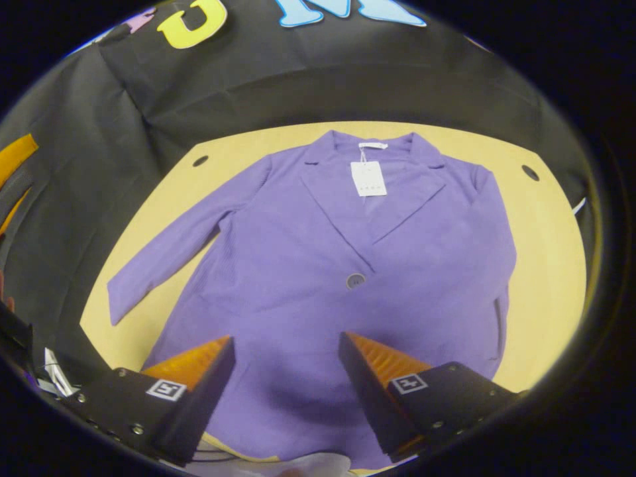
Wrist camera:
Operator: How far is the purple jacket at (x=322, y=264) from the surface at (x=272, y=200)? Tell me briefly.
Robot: Straight line: 14 cm.
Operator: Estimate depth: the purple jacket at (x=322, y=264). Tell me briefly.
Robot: 22 cm or so.
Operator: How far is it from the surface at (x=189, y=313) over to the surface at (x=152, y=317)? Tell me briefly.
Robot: ~9 cm
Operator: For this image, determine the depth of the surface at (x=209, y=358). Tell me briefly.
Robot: Roughly 9 cm.
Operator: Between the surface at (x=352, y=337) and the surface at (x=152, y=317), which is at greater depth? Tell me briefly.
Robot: The surface at (x=152, y=317) is further away.
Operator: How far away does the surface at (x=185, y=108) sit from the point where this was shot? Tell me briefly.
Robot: Its depth is about 49 cm.
